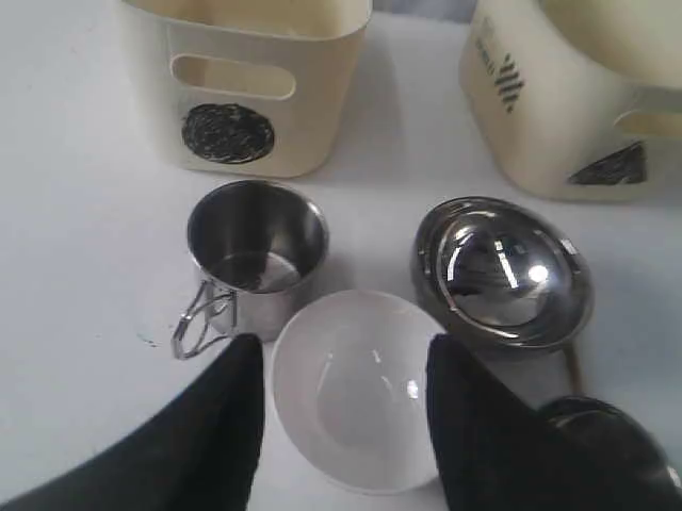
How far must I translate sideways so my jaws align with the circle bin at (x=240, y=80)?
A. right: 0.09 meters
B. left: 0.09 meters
B. left: 0.09 meters
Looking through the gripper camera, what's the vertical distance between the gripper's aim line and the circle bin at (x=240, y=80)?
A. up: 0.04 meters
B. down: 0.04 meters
A. up: 0.04 meters
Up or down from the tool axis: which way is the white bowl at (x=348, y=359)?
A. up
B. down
B. down
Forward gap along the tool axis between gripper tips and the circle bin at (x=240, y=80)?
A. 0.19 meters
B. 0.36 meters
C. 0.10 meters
B. 0.36 meters
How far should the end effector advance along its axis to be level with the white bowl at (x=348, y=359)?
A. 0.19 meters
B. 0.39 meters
A. 0.19 meters
